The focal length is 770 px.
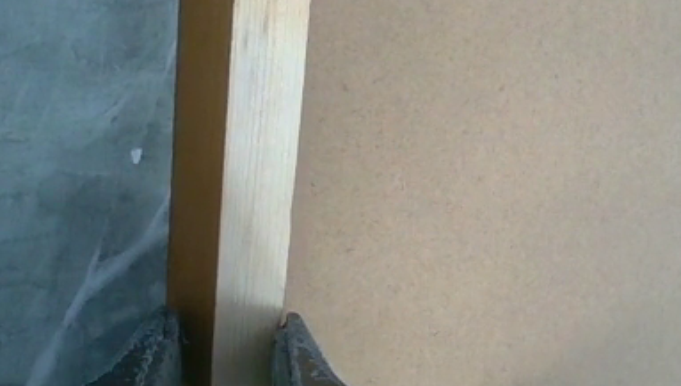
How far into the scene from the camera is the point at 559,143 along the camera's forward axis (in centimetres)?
19.4

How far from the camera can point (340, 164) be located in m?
0.155

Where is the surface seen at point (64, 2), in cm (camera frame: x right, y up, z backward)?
(-4.6, 3.2, -12.5)

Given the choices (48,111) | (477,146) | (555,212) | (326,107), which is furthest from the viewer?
(555,212)

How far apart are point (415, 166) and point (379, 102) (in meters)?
0.018

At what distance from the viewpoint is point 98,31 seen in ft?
0.425

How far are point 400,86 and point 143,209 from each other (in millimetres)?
58

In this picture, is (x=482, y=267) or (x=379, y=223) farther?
(x=482, y=267)

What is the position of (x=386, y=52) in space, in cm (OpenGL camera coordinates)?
(0.9, 2.8, -15.5)

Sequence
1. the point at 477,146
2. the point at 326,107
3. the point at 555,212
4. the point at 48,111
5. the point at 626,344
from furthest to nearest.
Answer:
1. the point at 626,344
2. the point at 555,212
3. the point at 477,146
4. the point at 326,107
5. the point at 48,111

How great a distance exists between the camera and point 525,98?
0.599ft

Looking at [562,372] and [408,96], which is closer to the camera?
[408,96]

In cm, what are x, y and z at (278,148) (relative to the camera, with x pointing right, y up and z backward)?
(-1.1, 0.8, -13.4)

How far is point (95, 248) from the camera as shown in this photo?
138 millimetres

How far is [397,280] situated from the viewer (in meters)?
0.172

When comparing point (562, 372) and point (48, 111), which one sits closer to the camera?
point (48, 111)

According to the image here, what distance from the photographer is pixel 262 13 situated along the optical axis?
12.7cm

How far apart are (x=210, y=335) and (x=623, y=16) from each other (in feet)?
0.427

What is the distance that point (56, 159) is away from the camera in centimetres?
13.0

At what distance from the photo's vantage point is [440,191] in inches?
6.82

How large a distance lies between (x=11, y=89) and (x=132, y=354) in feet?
0.159

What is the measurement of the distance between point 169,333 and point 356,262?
51 mm

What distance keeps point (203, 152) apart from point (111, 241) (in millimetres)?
25
